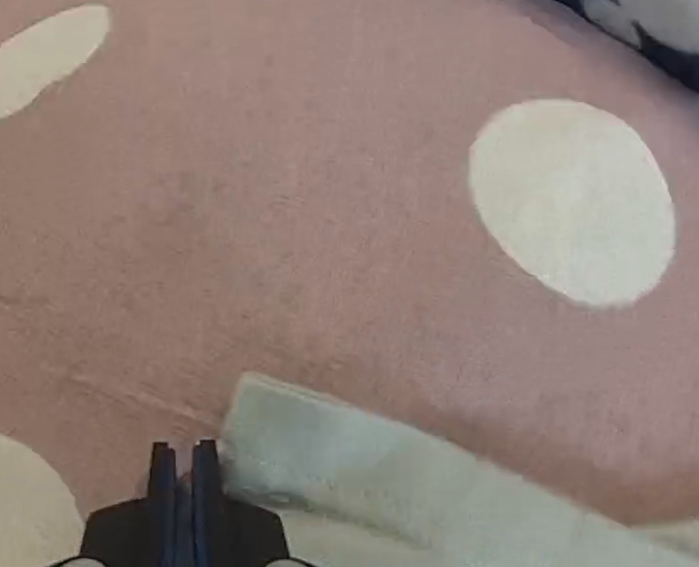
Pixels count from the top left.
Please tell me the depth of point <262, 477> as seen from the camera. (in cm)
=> 12 centimetres
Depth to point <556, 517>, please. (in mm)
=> 109 millimetres
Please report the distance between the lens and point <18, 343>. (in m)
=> 0.13 metres
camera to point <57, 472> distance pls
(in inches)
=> 4 inches
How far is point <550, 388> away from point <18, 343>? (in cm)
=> 13 centimetres
